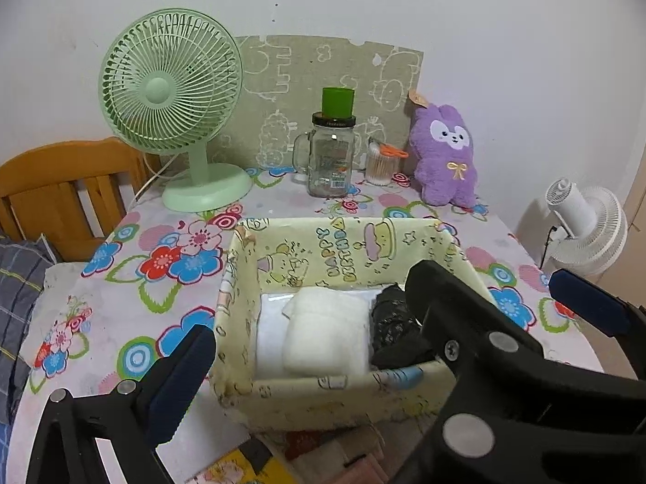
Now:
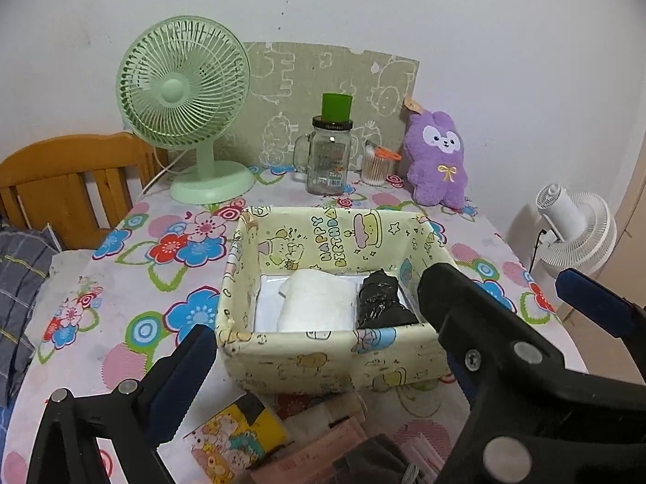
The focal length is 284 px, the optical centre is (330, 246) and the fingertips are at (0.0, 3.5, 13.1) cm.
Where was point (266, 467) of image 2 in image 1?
out of view
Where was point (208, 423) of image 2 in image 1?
[211, 469]
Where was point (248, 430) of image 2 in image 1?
[255, 480]
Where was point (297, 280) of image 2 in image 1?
[302, 299]
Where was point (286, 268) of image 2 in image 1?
[289, 286]
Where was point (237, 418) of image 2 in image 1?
[242, 465]
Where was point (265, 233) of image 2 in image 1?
[264, 249]
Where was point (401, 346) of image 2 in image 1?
[426, 385]
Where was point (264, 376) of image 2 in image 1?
[270, 421]
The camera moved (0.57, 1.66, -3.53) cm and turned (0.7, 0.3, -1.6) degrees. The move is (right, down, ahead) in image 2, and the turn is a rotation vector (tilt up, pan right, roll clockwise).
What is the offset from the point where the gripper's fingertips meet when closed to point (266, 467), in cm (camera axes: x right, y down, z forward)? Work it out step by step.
In image 1: out of view, so can't triangulate
Depth by eye ≈ 15.1 cm
Right of the camera ≈ -4.5 cm
Down from the camera ≈ 15.5 cm
Offset = (right, down, depth) − fingertips = (-4.5, 15.5, 15.1) − (0.0, 3.5, 13.1) = (-4.5, 12.0, 2.0) cm
Between the fingers? no
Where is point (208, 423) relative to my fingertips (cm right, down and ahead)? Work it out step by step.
In image 1: (211, 469)
Lens distortion: too large to triangulate
Depth by eye ≈ 16.5 cm
Right of the camera ≈ -8.9 cm
Down from the camera ≈ 13.0 cm
Offset = (right, down, depth) − fingertips = (-8.9, 13.0, 16.5) − (0.0, 3.5, 13.1) = (-8.9, 9.5, 3.4) cm
Between the fingers? no
